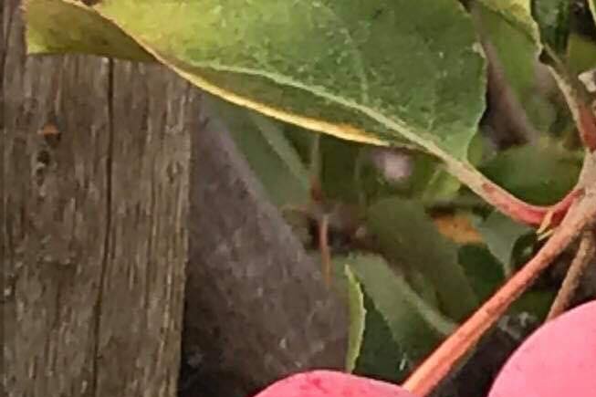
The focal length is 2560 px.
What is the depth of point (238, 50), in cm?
28.0
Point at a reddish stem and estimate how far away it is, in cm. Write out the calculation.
Location: (496, 304)
Opposite edges: (413, 391), (594, 206)
Apparent size = sqrt((594 - 413)^2 + (391 - 206)^2) = 259 px
Actual size ≈ 2.7 cm
Depth = focal length * actual size / apparent size = 2560 * 2.7 / 259 = 26.7 cm
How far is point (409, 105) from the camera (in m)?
0.291
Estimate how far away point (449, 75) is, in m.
0.292
